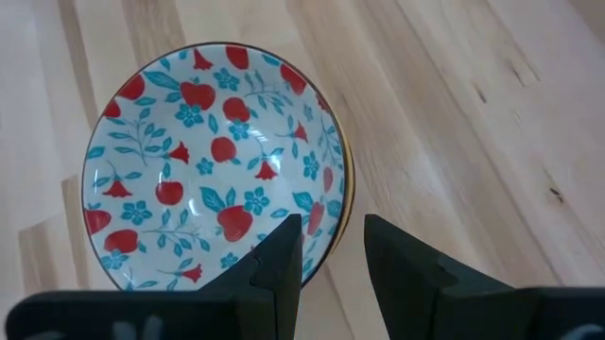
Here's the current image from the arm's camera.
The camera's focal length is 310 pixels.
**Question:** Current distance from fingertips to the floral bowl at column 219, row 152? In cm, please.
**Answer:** Something like 9.0 cm.

